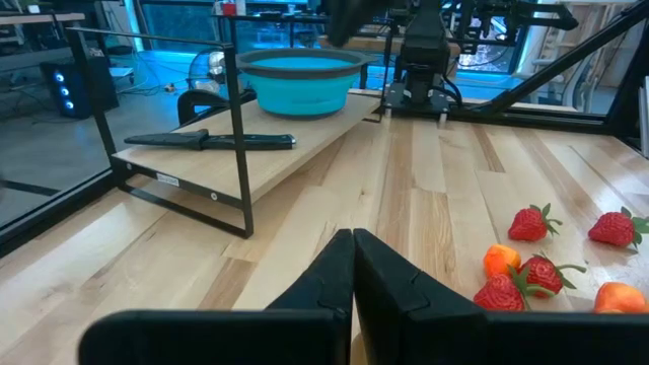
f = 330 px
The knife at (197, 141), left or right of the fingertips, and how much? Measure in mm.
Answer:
Best guess: 166 millimetres to the left.
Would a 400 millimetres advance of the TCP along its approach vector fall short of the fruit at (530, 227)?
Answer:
no
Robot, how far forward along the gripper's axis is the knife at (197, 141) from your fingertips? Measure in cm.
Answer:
29.0 centimetres more.
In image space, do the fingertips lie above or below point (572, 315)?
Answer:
The fingertips appear above point (572, 315) in the photo.
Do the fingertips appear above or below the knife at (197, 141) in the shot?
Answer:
In the shot, the fingertips are below the knife at (197, 141).
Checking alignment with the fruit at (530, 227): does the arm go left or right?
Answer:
I'd say right.
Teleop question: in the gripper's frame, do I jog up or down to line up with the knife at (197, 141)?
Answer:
In gripper coordinates, pointing straight at the knife at (197, 141) requires the gripper to move down.
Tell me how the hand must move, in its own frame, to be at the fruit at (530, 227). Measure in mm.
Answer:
Go 194 millimetres to the right, 96 millimetres down and 198 millimetres forward.
